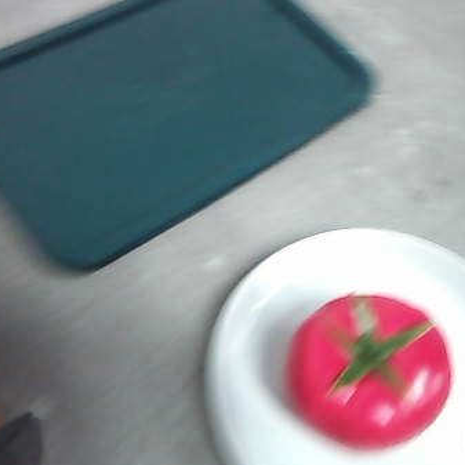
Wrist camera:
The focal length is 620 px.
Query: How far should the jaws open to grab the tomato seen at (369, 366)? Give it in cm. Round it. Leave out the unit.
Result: 8
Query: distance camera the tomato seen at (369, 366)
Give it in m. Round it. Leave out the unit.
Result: 0.29
